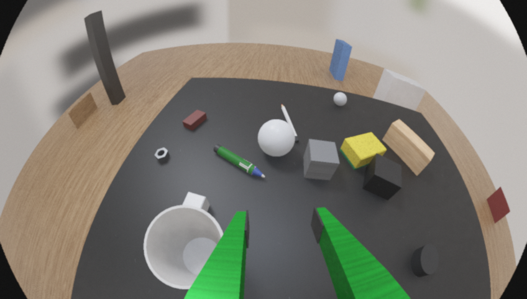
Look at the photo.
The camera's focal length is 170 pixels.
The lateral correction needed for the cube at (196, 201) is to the left.
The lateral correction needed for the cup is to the left.
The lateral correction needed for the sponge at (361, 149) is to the right.
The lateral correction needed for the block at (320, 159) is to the right.
